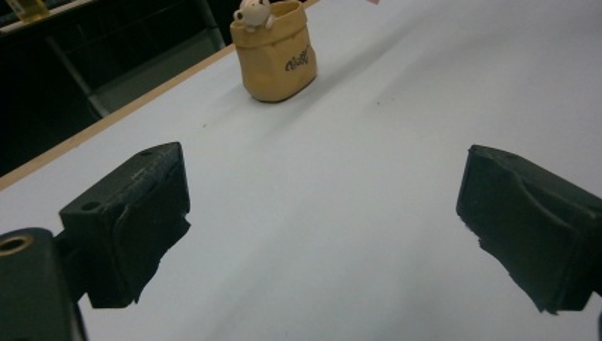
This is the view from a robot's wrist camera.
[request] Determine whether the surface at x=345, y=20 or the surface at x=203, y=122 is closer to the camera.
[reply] the surface at x=203, y=122
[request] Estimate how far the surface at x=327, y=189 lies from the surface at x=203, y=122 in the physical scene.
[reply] 18.5 cm
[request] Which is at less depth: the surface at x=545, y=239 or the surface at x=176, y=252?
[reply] the surface at x=545, y=239
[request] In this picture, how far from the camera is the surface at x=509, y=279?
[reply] 14.2 cm
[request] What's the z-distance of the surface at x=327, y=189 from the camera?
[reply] 21.4 cm
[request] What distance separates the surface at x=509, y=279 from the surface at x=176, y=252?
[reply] 19.0 cm
